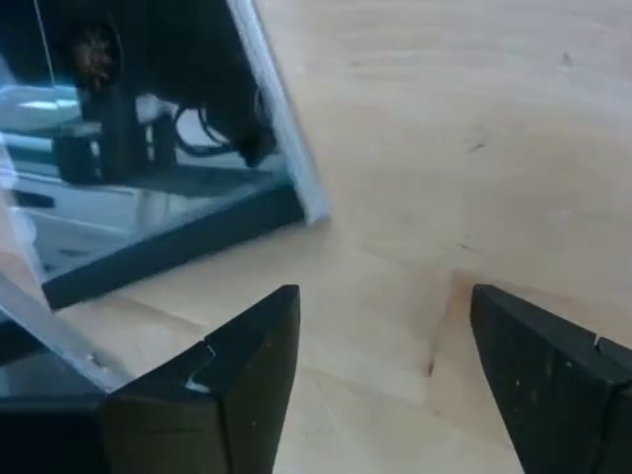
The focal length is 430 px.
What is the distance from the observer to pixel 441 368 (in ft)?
0.372

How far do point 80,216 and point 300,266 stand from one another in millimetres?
94

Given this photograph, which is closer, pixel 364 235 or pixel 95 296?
pixel 364 235

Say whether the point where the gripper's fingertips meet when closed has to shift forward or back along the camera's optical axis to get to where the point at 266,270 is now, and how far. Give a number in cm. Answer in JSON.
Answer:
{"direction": "forward", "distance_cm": 2.7}

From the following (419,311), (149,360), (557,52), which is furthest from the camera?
(149,360)

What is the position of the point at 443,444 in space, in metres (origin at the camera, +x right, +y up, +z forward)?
(0.036, -0.059, 0.117)

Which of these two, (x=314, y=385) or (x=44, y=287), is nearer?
(x=314, y=385)

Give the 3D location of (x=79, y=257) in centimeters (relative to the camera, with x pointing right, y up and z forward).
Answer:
(-9.1, -0.8, 17.4)

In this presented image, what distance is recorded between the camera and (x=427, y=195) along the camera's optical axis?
10.7 cm

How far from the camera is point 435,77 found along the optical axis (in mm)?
101

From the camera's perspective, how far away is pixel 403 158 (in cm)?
10.8

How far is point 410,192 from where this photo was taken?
0.358ft

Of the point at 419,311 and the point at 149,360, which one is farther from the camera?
the point at 149,360

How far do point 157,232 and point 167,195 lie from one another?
0.014m

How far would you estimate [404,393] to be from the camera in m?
0.120

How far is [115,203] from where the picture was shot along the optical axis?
0.159 metres

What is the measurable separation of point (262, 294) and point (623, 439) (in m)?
0.103

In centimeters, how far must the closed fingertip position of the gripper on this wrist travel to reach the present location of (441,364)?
2.2

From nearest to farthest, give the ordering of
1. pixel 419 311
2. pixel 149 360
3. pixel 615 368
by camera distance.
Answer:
pixel 615 368, pixel 419 311, pixel 149 360

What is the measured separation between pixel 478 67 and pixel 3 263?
210mm

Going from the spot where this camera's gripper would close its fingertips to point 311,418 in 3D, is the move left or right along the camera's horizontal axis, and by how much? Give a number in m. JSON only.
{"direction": "left", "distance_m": 0.022}

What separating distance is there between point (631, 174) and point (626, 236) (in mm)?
14

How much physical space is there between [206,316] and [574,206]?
4.63 inches

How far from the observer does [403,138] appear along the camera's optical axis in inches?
4.23

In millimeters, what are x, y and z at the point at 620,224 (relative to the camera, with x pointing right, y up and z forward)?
(68, 3, 88)

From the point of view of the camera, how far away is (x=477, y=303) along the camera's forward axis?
0.098 metres

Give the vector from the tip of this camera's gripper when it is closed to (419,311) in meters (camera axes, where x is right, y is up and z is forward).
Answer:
(0.007, -0.001, 0.006)
